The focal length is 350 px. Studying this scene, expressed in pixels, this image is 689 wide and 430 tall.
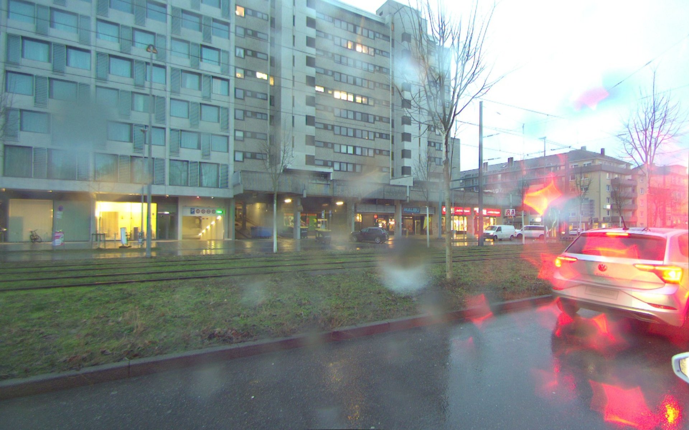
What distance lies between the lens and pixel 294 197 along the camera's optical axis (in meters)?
40.7

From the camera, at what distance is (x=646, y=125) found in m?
12.1

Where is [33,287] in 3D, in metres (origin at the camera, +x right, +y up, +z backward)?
(-5.88, -1.26, -6.64)

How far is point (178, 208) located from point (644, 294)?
123ft

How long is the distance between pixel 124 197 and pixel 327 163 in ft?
94.9

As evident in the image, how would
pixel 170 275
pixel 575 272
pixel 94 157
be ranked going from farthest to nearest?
pixel 94 157 > pixel 170 275 > pixel 575 272

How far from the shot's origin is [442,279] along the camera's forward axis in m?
7.50

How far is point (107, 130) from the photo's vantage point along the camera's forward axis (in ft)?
102

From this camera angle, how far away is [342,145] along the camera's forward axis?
56762 millimetres

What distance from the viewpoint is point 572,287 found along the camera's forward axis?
17.3 feet

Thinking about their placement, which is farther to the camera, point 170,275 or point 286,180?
point 286,180

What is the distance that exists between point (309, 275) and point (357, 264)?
2.86 m

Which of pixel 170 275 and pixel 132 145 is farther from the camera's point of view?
pixel 132 145

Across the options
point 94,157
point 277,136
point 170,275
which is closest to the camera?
point 170,275

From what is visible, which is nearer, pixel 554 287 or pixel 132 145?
pixel 554 287

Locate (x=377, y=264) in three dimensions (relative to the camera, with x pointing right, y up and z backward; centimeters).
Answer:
(90, -132, -1034)

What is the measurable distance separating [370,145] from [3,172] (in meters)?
45.0

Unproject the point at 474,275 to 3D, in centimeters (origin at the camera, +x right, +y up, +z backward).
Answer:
(312, -137, -863)

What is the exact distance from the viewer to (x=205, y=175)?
3708 centimetres

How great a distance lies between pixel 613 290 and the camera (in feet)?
16.1

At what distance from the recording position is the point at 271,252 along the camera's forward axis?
48.4 ft

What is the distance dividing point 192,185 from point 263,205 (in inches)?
671

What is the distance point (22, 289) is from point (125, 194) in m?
31.0
